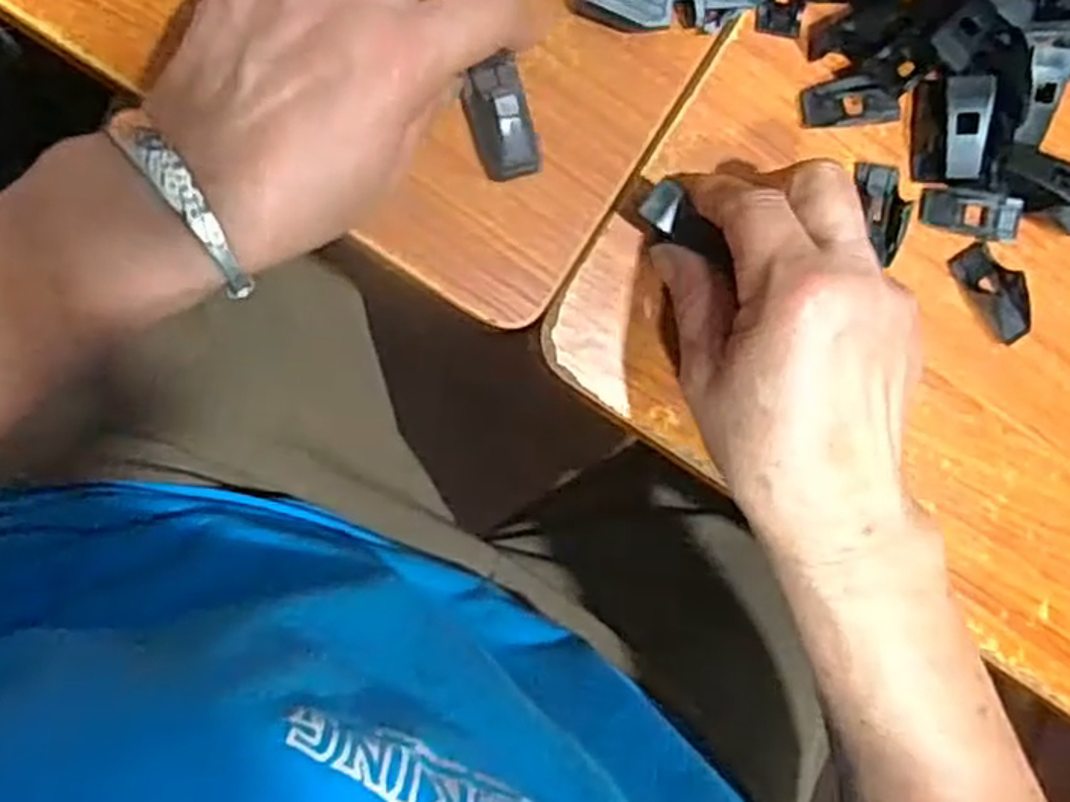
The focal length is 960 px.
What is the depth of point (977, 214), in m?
0.389
